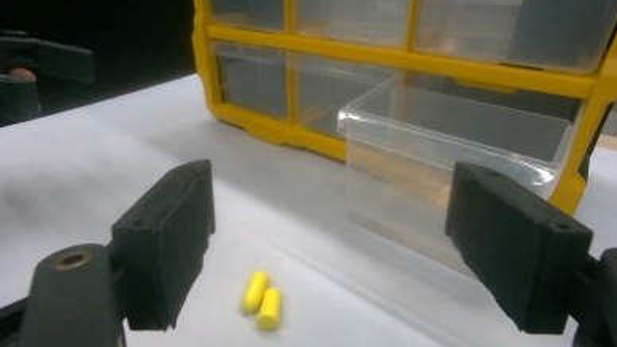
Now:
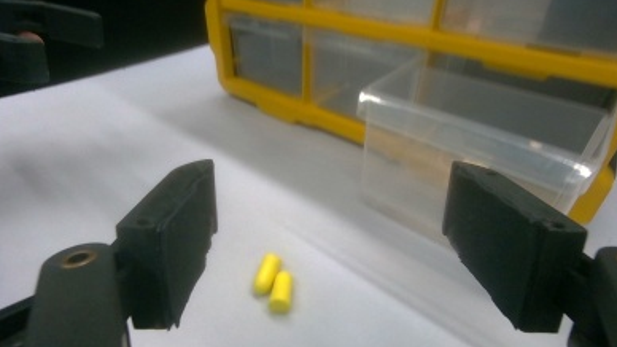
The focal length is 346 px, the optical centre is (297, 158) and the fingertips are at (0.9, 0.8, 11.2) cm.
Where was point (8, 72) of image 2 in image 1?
[1, 110]
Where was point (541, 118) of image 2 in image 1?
[513, 129]
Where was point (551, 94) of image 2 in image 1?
[519, 108]
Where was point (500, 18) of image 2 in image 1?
[469, 38]
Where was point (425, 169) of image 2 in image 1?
[409, 183]
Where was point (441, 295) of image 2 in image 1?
[428, 305]
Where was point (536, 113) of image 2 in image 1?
[508, 125]
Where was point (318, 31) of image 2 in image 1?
[301, 55]
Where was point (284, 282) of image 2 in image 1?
[273, 298]
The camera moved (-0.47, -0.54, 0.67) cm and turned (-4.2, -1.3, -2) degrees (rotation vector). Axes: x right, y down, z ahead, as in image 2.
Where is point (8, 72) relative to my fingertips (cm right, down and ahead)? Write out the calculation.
Same point in image 1: (1, 110)
Lens distortion: small
With the camera's turn undone = (1, 110) rotated by (4.2, 1.3, 2) degrees = (13, 75)
Parallax in x = 13 - 8 = 5 px, too small to triangulate
Depth by eye ≈ 18.9 cm
Right of the camera ≈ -15.9 cm
Down from the camera ≈ -4.8 cm
From the fingertips = (right, down, depth) - fingertips = (-15.9, -4.8, 18.9) - (0.9, 0.8, 11.2) = (-16.8, -5.6, 7.7) cm
Between the fingers? no
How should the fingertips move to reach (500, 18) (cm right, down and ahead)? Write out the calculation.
Same point in image 1: (469, 38)
Lens distortion: small, but there's too little parallax to triangulate reliably
Depth by eye ≈ 22.2 cm
Right of the camera = (x - centre x) * depth / focal length = (500 - 297) * 22.2 / 346 = 13.0 cm
Down from the camera = (y - centre y) * depth / focal length = (18 - 158) * 22.2 / 346 = -9.0 cm
From the fingertips = (right, down, depth) - fingertips = (13.0, -9.0, 22.2) - (0.9, 0.8, 11.2) = (12.1, -9.8, 11.0) cm
Between the fingers? no
